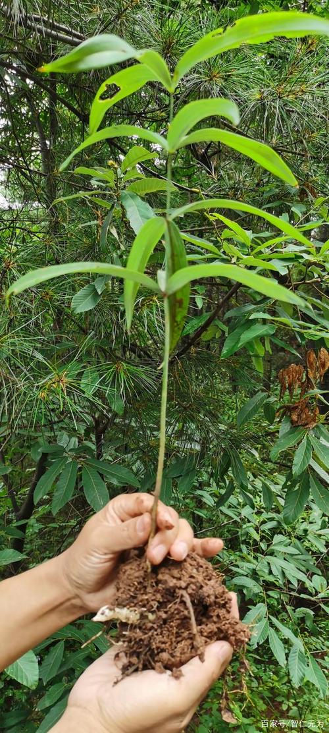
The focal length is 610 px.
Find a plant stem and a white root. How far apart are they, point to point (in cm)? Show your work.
Plant stem: at (167, 354), depth ≈ 61.9 cm
White root: at (121, 615), depth ≈ 66.7 cm
Offset in the image plane ≈ 28.8 cm
Depth offset = 66.7 − 61.9 = 4.8 cm
Distance = √(offset in the image plane² + depth offset²) = √(28.8² + 4.8²) = 29.2 cm
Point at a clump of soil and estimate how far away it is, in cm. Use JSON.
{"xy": [174, 613], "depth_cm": 66.8}
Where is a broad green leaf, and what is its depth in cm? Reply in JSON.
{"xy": [73, 269], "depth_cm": 54.0}
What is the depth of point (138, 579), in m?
0.700
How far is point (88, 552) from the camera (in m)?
0.854
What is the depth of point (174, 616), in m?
0.668
